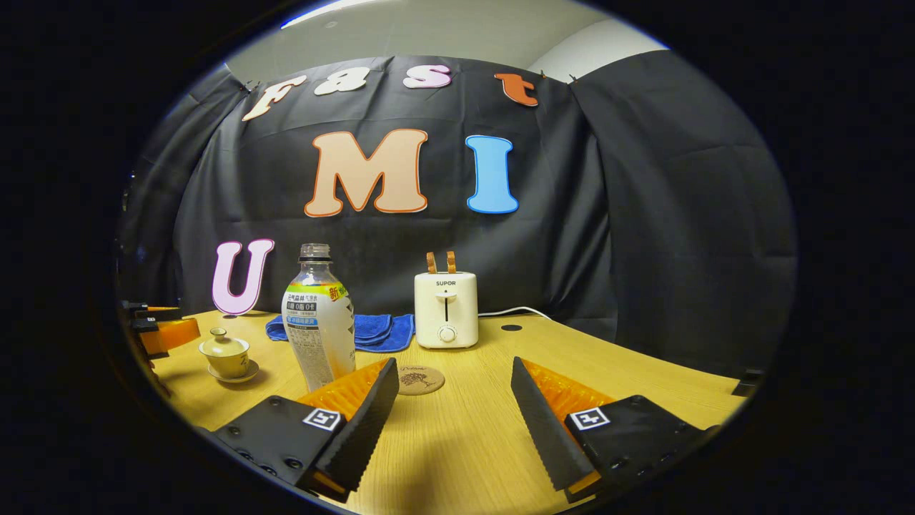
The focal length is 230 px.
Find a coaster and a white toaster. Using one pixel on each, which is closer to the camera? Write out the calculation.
Coaster: pixel (420, 378), depth: about 30.2 cm
White toaster: pixel (443, 290), depth: about 43.1 cm
Compare the depths: 30.2 < 43.1
Closer: coaster
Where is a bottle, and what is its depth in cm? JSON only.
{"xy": [319, 319], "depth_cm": 13.1}
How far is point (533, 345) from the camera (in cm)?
43.0
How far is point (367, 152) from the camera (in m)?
0.589
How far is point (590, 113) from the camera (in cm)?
68.0
